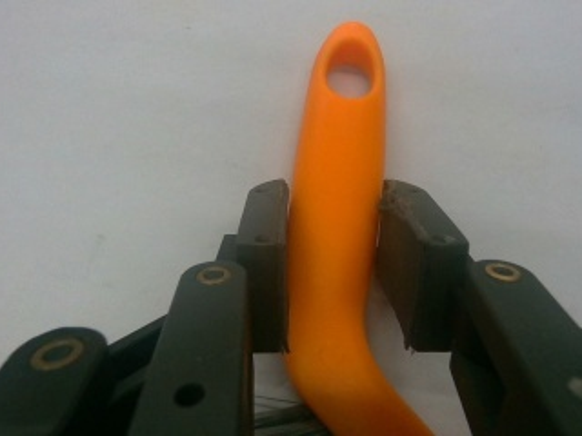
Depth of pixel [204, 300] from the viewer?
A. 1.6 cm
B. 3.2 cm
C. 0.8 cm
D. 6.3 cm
D. 6.3 cm

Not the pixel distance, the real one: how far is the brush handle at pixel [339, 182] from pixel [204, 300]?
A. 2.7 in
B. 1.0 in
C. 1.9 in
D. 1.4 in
C. 1.9 in

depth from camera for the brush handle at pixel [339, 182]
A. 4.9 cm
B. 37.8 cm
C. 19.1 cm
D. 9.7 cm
D. 9.7 cm

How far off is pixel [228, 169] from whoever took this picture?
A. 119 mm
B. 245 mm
A. 119 mm

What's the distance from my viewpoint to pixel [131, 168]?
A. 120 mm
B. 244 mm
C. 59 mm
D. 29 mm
A. 120 mm

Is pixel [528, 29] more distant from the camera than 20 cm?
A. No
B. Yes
A. No

